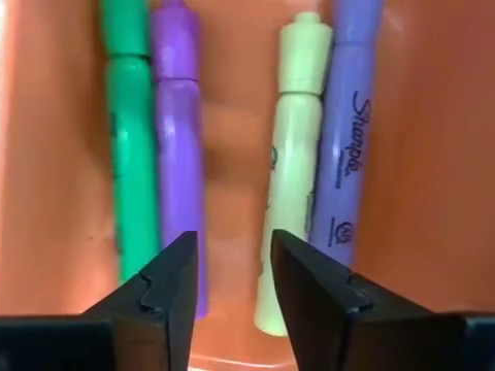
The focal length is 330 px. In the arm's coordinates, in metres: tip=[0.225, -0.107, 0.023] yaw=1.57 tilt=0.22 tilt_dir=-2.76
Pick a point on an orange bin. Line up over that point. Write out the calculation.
Orange bin: at (439, 124)
Spot straight below the gripper: (238, 218)
Offset right in the picture: about 0.066 m
Offset up in the picture: about 0.039 m
Picture right, in the arm's axes = (cos(yaw), sin(yaw)) = (cos(1.57), sin(1.57)) = (0.001, 1.000)
Picture up, in the arm's axes = (-sin(yaw), cos(yaw)) = (-1.000, 0.001)
Move = offset right * picture right + offset up * picture up = 0.066 * (0.001, 1.000) + 0.039 * (-1.000, 0.001) = (-0.039, 0.066) m
Target = tip + move = (0.225, -0.107) + (-0.039, 0.066) = (0.186, -0.041) m
Distance to move = sqrt((-0.039)^2 + 0.066^2) = 0.077 m
Lined up before the move (within 0.02 m)? 0.077 >= 0.02, so no
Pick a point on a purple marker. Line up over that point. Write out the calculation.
Purple marker: at (348, 98)
Spot straight below the gripper: (238, 218)
Offset right in the picture: about 0.038 m
Offset up in the picture: about 0.048 m
Picture right, in the arm's axes = (cos(yaw), sin(yaw)) = (cos(1.57), sin(1.57)) = (0.001, 1.000)
Picture up, in the arm's axes = (-sin(yaw), cos(yaw)) = (-1.000, 0.001)
Move = offset right * picture right + offset up * picture up = 0.038 * (0.001, 1.000) + 0.048 * (-1.000, 0.001) = (-0.048, 0.038) m
Target = tip + move = (0.225, -0.107) + (-0.048, 0.038) = (0.177, -0.069) m
Distance to move = sqrt((-0.048)^2 + 0.038^2) = 0.061 m
Lined up before the move (within 0.02 m)? 0.061 >= 0.02, so no
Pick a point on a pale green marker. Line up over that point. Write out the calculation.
Pale green marker: at (306, 34)
Spot straight below the gripper: (238, 218)
Offset right in the picture: about 0.023 m
Offset up in the picture: about 0.070 m
Picture right, in the arm's axes = (cos(yaw), sin(yaw)) = (cos(1.57), sin(1.57)) = (0.001, 1.000)
Picture up, in the arm's axes = (-sin(yaw), cos(yaw)) = (-1.000, 0.001)
Move = offset right * picture right + offset up * picture up = 0.023 * (0.001, 1.000) + 0.070 * (-1.000, 0.001) = (-0.070, 0.023) m
Target = tip + move = (0.225, -0.107) + (-0.070, 0.023) = (0.155, -0.084) m
Distance to move = sqrt((-0.070)^2 + 0.023^2) = 0.074 m
Lined up before the move (within 0.02 m)? 0.074 >= 0.02, so no
